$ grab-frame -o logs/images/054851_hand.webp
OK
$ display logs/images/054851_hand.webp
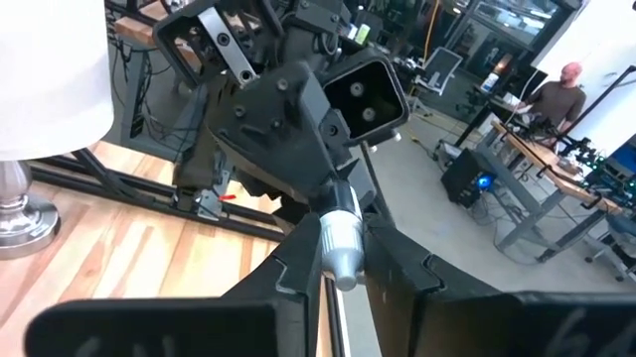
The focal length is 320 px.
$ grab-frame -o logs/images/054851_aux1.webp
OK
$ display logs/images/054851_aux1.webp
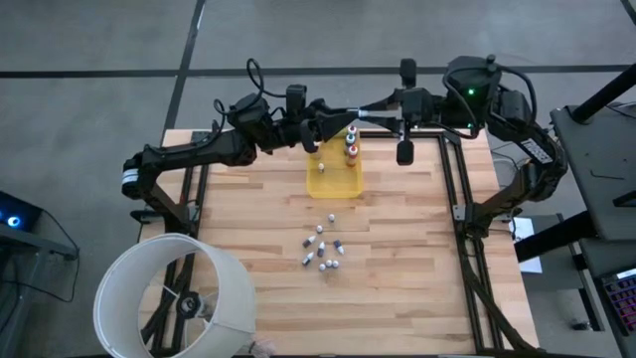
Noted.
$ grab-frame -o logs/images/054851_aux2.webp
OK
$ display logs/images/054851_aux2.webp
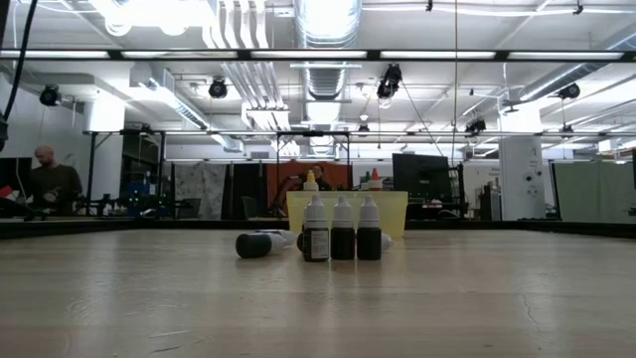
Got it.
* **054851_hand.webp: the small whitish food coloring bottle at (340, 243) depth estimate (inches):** 3.8
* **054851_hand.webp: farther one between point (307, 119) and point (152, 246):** point (152, 246)
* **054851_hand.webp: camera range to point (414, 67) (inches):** 187.5
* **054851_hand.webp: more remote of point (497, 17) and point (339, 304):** point (497, 17)
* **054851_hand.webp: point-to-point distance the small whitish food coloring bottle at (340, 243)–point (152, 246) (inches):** 26.4
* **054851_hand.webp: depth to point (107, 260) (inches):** 23.5
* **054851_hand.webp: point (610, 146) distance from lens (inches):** 156.3
